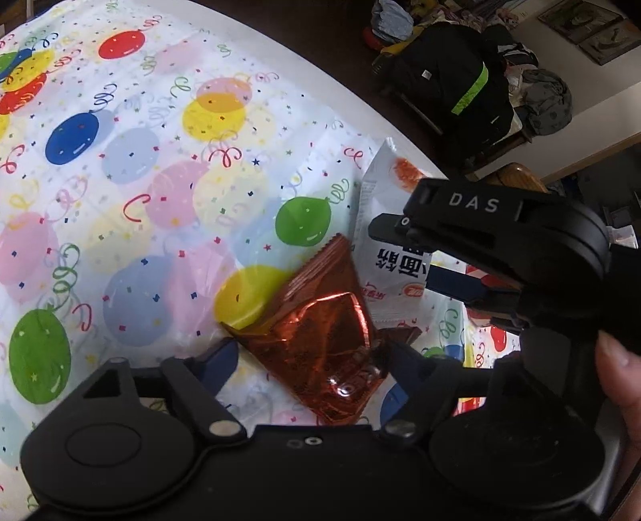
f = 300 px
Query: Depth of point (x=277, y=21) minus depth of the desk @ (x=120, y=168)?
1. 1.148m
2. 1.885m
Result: 1. 1.148m
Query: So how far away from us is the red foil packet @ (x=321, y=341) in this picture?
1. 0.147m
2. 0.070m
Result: 1. 0.147m
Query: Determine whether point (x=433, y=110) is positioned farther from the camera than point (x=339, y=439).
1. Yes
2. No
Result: 1. Yes
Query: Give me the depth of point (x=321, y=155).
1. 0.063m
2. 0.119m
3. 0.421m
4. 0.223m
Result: 4. 0.223m
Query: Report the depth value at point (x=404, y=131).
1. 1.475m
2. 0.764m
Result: 1. 1.475m
